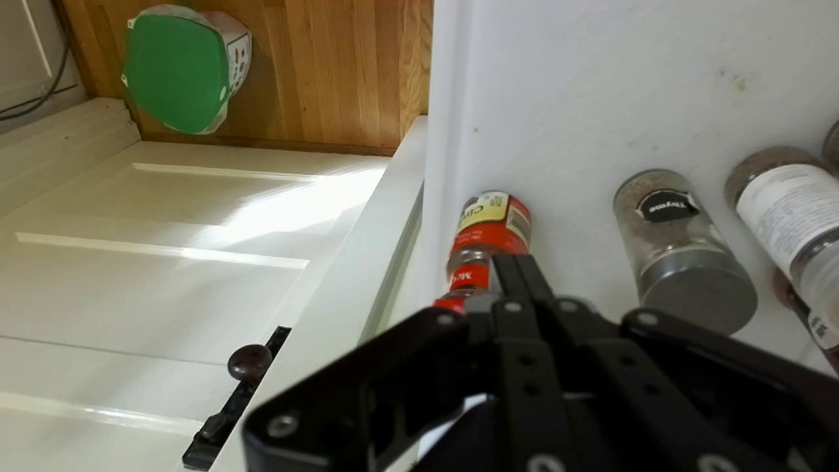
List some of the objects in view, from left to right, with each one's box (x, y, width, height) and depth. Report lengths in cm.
1. white door: [0, 142, 389, 329]; 86.6 cm
2. white door: [0, 0, 75, 110]; 128.8 cm
3. green lidded container: [121, 5, 131, 129]; 111.6 cm
4. dark brown door knob: [227, 344, 46, 45]; 62.2 cm
5. spice jar with white label: [613, 169, 144, 165]; 19.8 cm
6. spice jar with white label: [725, 147, 114, 183]; 21.9 cm

